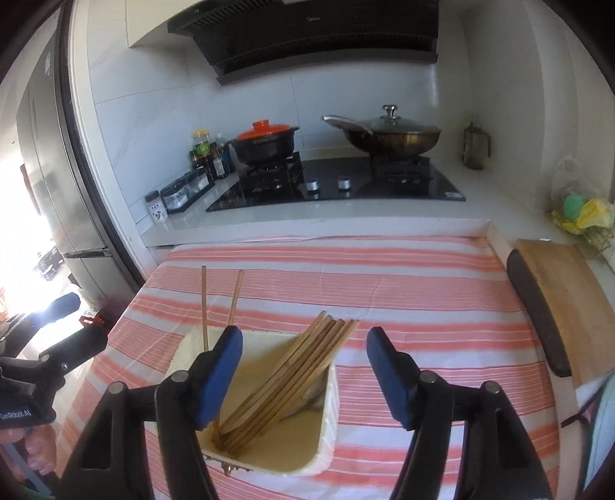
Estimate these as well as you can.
Q1. Under 130 centimetres from the camera, the spot at (384, 180)? Yes or no?
A1. Yes

Q2. In the actual world, the spot at (500, 224) is how far from the spot at (441, 110) in centimeters?
A2. 64.2 centimetres

Q3. Tell me the distance from the camera to the spot at (441, 110). Measure in centimeters.
A3. 70.4 centimetres

